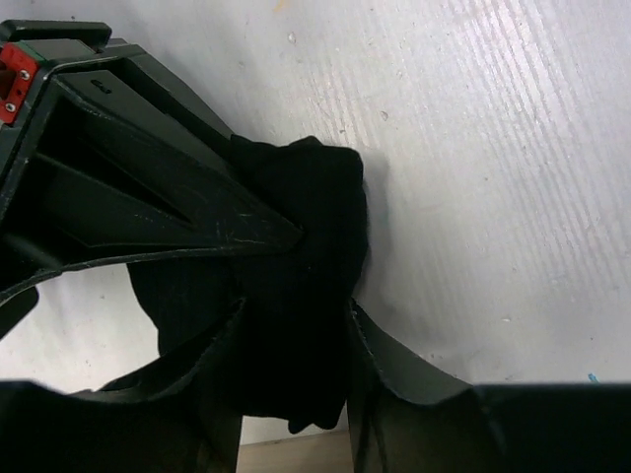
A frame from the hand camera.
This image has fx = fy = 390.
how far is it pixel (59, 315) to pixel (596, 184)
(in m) That's roughly 0.265 metres.
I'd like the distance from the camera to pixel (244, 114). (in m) It's roughly 0.163 metres from the lens.
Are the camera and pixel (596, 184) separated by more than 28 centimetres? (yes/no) No.
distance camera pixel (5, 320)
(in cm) Around 18.2 centimetres.
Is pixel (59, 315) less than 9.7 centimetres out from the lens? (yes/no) No.
